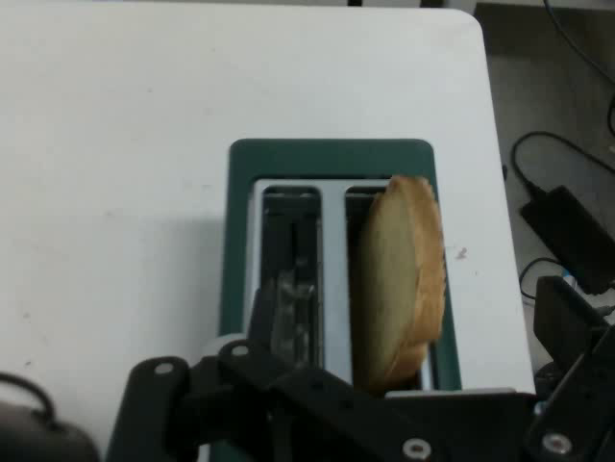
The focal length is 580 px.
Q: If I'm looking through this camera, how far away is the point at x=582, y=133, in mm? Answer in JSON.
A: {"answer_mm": 1348}
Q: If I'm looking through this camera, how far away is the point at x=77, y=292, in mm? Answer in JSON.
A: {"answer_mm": 497}
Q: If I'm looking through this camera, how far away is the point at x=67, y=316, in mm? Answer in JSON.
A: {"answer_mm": 487}
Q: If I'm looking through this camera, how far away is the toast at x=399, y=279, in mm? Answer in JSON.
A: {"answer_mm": 300}
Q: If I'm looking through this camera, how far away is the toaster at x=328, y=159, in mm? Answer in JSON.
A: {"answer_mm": 367}
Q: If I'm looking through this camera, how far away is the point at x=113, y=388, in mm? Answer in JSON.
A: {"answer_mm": 461}
